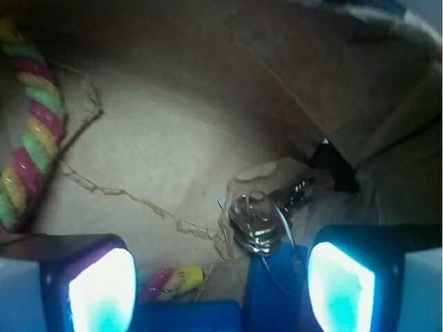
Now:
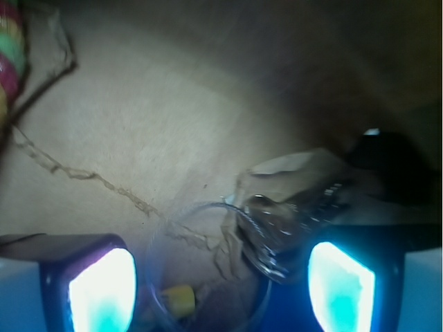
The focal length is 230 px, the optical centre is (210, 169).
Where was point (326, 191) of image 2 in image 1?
[296, 188]
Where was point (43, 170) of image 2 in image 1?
[85, 191]
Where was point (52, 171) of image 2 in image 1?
[92, 191]
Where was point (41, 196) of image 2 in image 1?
[85, 210]
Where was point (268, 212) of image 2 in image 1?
[251, 207]
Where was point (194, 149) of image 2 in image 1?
[193, 166]
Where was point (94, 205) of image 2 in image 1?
[124, 213]
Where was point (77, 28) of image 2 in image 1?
[99, 83]
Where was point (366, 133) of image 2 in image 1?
[323, 141]
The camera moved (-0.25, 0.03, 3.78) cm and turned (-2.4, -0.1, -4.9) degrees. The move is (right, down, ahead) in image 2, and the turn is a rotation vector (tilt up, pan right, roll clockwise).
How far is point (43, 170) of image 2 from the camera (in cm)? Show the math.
Match in image 1: (85, 191)
Lens distortion: too large to triangulate
Estimated depth ≈ 9.1 cm
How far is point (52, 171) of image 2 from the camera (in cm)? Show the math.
Match in image 1: (92, 191)
Lens distortion: too large to triangulate
Estimated depth ≈ 9.2 cm
